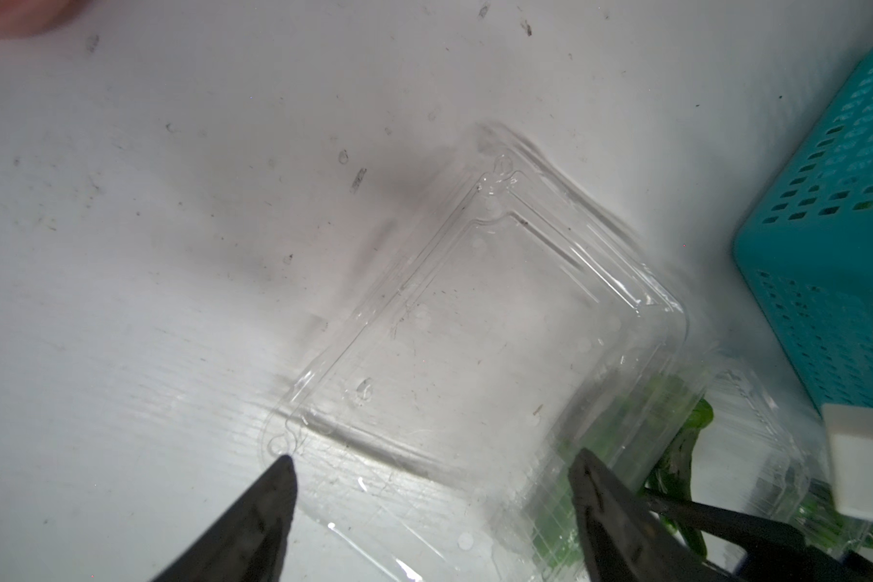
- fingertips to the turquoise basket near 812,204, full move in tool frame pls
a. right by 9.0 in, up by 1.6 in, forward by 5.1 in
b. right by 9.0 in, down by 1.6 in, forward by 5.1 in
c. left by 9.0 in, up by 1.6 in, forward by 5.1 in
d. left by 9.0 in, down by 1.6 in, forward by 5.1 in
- a
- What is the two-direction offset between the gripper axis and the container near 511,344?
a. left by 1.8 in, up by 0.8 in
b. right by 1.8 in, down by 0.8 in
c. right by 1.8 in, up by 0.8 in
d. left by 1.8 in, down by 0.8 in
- b
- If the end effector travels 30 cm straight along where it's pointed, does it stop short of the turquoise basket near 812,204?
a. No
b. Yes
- a
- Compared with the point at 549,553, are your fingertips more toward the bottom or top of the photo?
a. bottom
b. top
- b
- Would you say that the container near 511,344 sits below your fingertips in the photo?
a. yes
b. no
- b
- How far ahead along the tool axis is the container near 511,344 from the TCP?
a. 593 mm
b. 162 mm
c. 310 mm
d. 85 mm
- d
